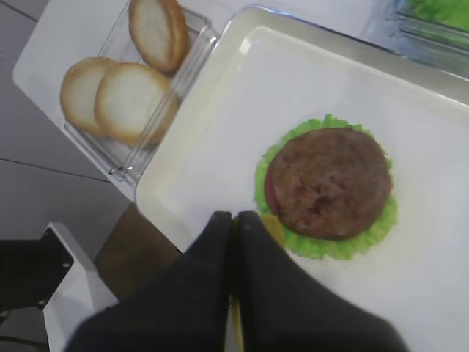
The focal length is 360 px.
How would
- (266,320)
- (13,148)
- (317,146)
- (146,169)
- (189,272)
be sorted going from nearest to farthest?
(266,320) < (189,272) < (317,146) < (146,169) < (13,148)

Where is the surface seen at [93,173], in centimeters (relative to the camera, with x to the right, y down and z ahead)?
(-53.6, 3.5, 135.3)

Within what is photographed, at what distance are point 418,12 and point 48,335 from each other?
2.011ft

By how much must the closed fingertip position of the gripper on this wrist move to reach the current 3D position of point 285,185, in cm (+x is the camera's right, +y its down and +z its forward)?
(4.0, -0.8, 16.7)

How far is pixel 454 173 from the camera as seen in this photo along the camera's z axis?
0.274 m

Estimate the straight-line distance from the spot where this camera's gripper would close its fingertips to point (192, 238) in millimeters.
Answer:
258

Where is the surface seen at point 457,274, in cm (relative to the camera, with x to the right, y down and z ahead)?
(15.9, 7.8, 26.0)

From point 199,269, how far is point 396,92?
28.3 cm

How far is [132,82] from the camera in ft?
1.299

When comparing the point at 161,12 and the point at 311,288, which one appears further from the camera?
the point at 161,12

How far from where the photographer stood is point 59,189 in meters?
1.289

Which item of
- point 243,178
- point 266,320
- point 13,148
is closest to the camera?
point 266,320

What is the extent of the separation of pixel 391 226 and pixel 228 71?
0.761 ft

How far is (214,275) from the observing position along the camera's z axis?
7.7 centimetres

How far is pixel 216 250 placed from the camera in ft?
0.292

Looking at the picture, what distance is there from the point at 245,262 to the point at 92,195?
1.447 meters

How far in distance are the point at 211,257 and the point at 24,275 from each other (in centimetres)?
48.6

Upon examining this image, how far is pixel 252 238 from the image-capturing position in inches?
3.77

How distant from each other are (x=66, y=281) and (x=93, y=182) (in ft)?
3.005

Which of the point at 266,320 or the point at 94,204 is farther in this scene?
the point at 94,204

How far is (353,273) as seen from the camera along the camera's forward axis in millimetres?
294

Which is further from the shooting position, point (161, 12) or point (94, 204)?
point (94, 204)

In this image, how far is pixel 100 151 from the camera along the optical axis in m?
0.414

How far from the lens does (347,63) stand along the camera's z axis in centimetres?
33.4

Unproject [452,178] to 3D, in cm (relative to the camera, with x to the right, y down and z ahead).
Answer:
(16.4, 1.0, 27.4)

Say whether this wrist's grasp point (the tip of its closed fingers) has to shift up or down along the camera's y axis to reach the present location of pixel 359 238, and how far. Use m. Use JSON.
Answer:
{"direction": "down", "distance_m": 0.031}

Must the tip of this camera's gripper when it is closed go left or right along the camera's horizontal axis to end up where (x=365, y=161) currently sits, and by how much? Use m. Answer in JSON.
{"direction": "right", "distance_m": 0.096}
